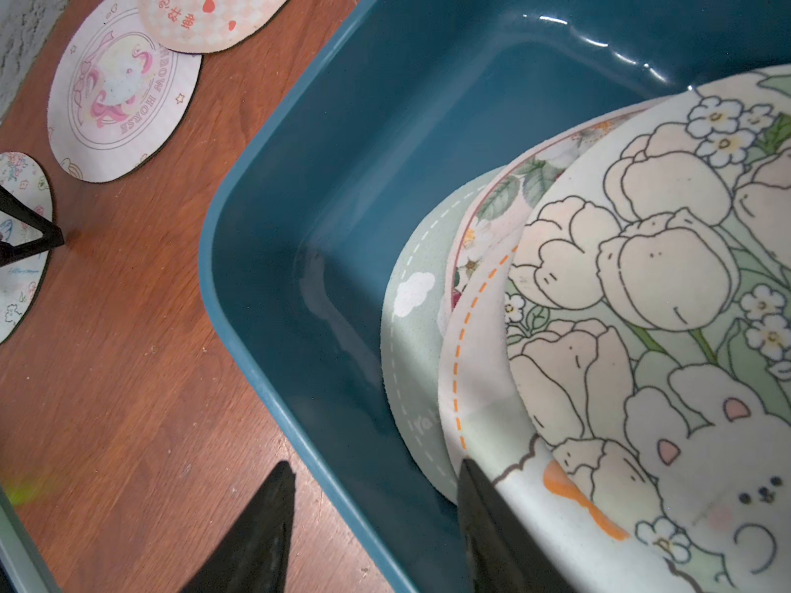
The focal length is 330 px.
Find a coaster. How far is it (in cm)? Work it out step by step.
Pixel: (124, 83)
Edges: (60, 164), (156, 41)
Span in pixels = √((156 − 60)² + (164 − 41)²) = 156 px
Actual span ≈ 12.7 cm
Distance = focal length × actual span ÷ span in pixels = 330 × 12.7 ÷ 156 = 26.9 cm
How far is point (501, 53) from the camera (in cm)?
18.9
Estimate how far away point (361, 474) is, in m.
0.134
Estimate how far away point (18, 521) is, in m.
0.251
